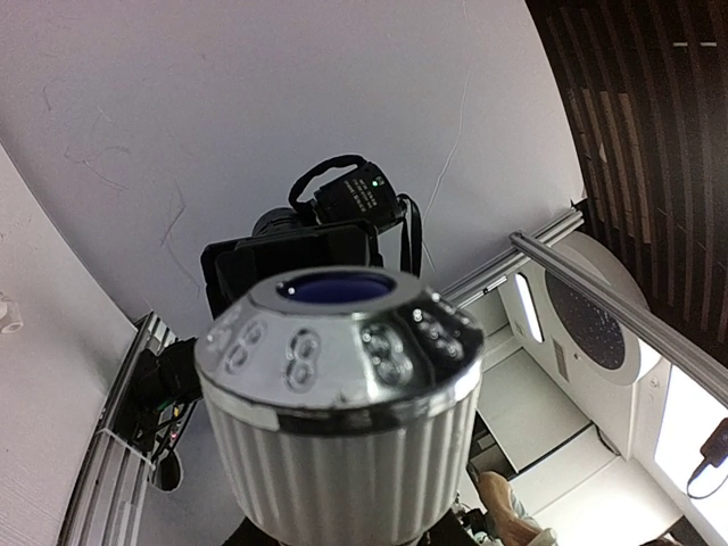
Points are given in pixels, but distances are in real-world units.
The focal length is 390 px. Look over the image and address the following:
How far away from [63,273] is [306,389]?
661mm

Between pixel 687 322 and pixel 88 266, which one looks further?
pixel 687 322

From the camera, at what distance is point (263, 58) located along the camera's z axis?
0.55 metres

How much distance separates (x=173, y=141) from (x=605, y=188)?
2560mm

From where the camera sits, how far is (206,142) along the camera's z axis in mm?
586

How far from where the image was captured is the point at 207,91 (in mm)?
553

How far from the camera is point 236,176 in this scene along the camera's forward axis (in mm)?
620

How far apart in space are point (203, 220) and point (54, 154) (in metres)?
0.31

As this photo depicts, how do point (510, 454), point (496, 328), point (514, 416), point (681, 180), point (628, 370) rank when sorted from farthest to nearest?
point (496, 328) > point (514, 416) > point (510, 454) > point (628, 370) > point (681, 180)

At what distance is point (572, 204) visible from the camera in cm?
77.7

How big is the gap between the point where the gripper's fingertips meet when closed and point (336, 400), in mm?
55

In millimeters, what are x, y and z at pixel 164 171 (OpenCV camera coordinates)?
(-320, -160, 587)

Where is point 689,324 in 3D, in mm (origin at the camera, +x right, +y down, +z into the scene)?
(2208, 387, 1862)

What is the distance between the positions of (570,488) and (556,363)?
1.60 meters

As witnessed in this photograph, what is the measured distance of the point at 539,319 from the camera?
163.28 inches

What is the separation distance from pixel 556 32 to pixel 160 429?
8.073ft

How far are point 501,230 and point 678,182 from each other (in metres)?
1.61

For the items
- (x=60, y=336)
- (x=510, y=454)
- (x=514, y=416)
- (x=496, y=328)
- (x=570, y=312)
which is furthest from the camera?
(x=496, y=328)

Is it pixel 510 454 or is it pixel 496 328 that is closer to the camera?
pixel 510 454

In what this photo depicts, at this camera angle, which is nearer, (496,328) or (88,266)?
(88,266)

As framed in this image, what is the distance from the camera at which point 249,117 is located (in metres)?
0.59

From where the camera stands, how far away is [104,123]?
0.53m

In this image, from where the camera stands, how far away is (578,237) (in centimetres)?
268.2

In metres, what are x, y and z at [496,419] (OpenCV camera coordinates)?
(1.947, 2.095, 4.780)

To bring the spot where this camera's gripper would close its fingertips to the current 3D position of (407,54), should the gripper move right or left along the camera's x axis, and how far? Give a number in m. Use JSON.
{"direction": "right", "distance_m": 0.091}

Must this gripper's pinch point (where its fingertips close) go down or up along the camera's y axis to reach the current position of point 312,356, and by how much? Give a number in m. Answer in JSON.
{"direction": "up", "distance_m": 0.038}

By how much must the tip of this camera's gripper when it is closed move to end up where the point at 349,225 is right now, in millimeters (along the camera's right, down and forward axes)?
(-3, -74, 119)
